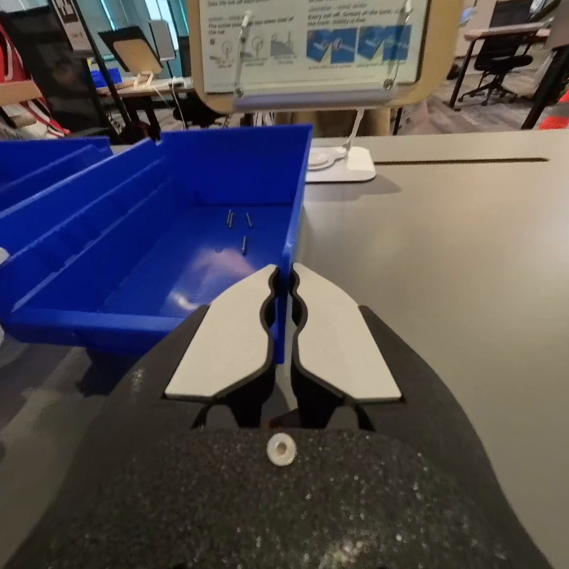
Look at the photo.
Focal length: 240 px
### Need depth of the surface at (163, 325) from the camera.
About 14.3 centimeters

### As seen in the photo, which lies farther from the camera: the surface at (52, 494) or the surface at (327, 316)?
The surface at (52, 494)

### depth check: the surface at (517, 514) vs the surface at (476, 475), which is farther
The surface at (517, 514)

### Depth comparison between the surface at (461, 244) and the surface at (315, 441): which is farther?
The surface at (461, 244)

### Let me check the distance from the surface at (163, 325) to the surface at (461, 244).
About 31.5 centimeters

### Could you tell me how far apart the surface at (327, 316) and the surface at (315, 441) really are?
About 4.5 centimeters

